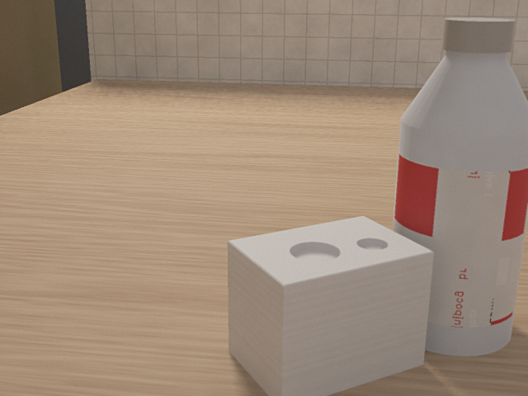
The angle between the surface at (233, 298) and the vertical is 0 degrees.
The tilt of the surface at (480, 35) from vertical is 0 degrees.
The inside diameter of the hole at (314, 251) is 2 cm.
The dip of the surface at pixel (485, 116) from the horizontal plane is 59 degrees.
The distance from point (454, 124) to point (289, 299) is 10 cm.
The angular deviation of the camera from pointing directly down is 72 degrees.
